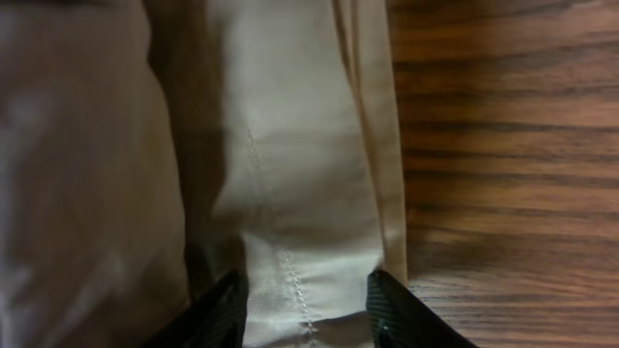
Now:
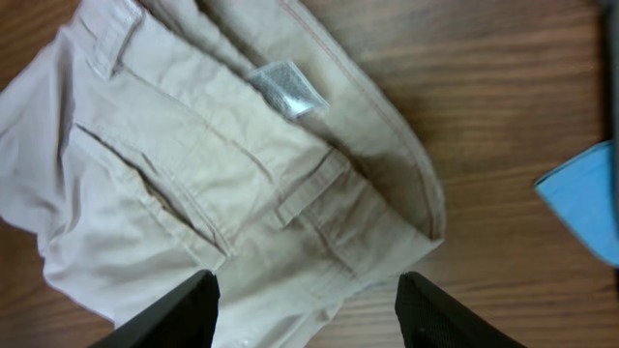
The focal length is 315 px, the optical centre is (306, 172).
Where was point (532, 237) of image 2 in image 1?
out of view
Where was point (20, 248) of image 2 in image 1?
out of view
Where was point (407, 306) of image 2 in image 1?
on the gripper
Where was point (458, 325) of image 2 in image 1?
on the gripper
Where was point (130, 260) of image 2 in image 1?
out of view
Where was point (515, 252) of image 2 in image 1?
out of view
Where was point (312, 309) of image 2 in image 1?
out of view
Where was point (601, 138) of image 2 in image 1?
out of view
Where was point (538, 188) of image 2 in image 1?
out of view
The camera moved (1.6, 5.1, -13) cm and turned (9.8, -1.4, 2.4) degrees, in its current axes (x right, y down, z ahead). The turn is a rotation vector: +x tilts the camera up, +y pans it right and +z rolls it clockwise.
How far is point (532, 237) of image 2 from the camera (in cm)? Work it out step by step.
Match in image 1: out of view, so can't triangulate
Depth by eye ≈ 20.3 cm
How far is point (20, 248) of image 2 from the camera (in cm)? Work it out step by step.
Match in image 1: out of view, so can't triangulate
Depth by eye ≈ 31.1 cm
